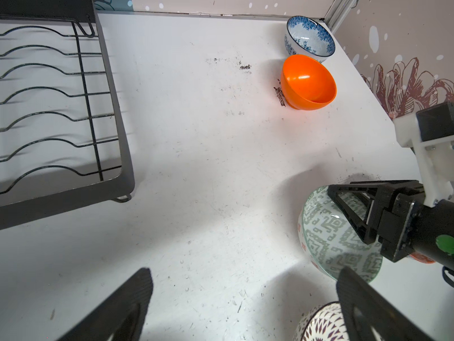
Prompt: Which way should the black dish rack at (107, 182) slide to get farther from the centre of the photo, left or right?
Response: left

Prompt: If the camera had to dodge the red-orange bowl at (307, 83), which way should it dodge, left or right?
Response: left

